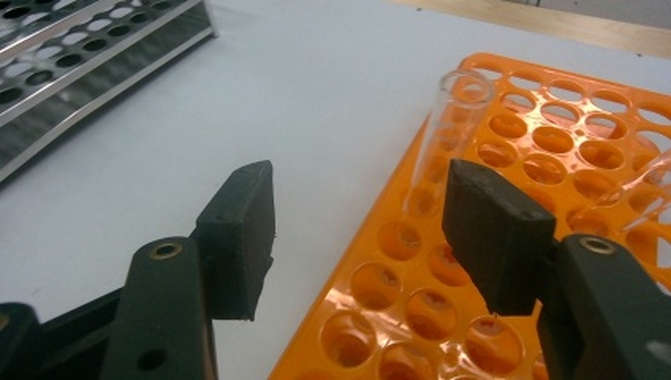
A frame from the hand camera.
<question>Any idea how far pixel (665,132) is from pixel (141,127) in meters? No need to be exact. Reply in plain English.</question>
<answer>Between pixel (665,132) and pixel (141,127), the distance is 0.33 meters.</answer>
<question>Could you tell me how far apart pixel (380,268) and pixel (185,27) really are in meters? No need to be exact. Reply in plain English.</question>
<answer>The distance from pixel (380,268) to pixel (185,27) is 0.30 meters.</answer>
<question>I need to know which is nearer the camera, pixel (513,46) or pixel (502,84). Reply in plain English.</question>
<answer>Of pixel (513,46) and pixel (502,84), the camera is closer to pixel (502,84).</answer>
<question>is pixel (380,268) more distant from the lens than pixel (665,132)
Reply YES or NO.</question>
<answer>NO</answer>
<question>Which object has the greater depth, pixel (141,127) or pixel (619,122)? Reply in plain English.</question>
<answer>Of the two, pixel (141,127) and pixel (619,122), the farther is pixel (141,127).</answer>
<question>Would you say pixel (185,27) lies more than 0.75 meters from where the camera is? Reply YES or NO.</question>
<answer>NO</answer>
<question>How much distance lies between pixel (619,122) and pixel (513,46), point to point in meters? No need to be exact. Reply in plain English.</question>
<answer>Taking depth into account, pixel (619,122) and pixel (513,46) are 0.16 meters apart.</answer>
